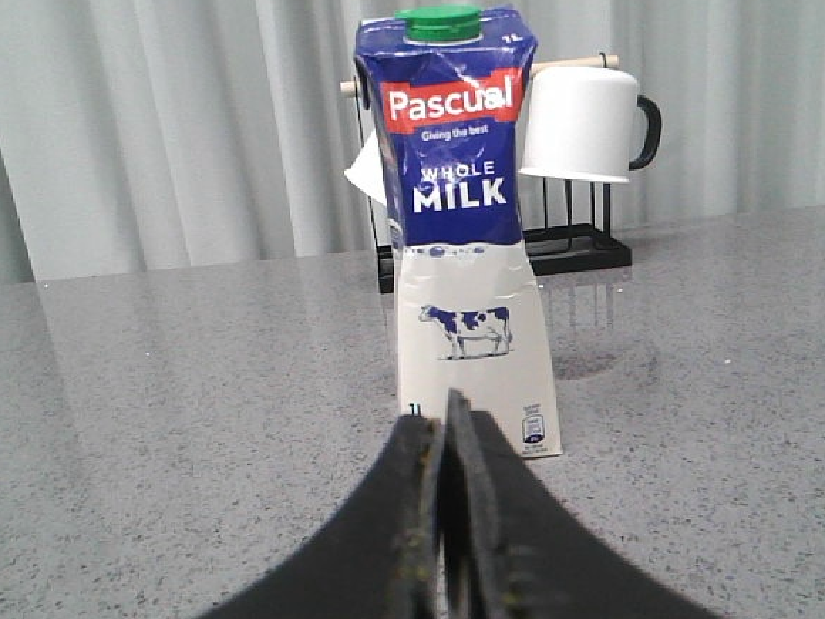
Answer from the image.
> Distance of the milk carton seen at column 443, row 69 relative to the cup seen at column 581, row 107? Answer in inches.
11.8 in
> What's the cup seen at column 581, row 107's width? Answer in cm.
8.3 cm
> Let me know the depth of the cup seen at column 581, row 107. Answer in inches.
21.3 in
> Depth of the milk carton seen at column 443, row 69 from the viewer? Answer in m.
0.268 m
